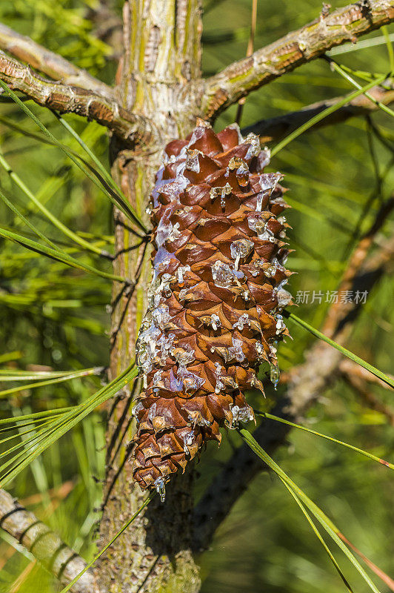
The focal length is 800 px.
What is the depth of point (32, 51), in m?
0.38
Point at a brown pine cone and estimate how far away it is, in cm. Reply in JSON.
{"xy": [209, 295], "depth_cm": 28.9}
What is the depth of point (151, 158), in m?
0.36
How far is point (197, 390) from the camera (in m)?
0.29
